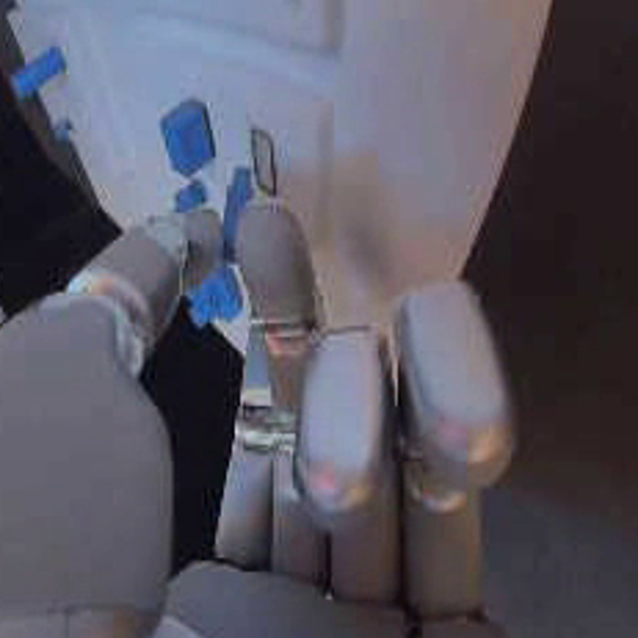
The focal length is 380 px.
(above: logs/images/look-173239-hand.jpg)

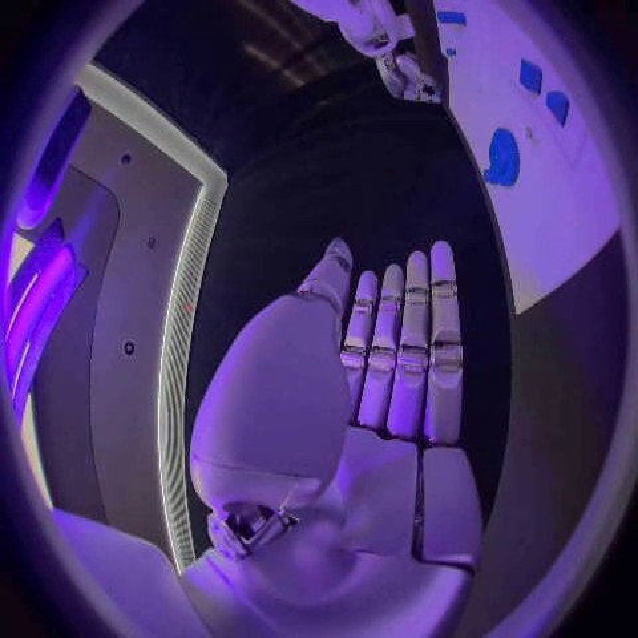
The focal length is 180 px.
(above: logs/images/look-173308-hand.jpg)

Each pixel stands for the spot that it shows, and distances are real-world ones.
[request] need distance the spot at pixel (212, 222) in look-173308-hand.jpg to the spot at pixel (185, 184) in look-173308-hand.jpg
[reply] 38.5 cm
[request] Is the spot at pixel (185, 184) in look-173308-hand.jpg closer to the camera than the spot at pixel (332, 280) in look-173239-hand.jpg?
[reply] no
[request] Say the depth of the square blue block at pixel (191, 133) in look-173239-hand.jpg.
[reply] 13.7 cm
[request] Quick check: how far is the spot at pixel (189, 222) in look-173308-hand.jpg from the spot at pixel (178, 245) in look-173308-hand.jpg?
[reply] 18.7 cm
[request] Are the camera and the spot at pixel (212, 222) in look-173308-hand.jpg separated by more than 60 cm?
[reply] yes
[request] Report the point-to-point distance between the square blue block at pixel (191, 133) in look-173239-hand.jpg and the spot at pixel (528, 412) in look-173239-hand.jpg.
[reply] 15.5 cm
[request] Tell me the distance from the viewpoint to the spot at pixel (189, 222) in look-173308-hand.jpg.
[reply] 119.1 cm
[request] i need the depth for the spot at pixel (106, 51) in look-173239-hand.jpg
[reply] 16.6 cm
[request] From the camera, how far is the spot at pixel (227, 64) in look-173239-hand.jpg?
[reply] 12.2 cm
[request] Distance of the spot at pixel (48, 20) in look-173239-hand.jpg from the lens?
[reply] 18.4 cm
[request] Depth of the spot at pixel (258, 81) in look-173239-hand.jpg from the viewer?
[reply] 11.8 cm
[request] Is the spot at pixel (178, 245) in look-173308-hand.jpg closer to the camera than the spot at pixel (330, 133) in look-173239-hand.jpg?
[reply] no
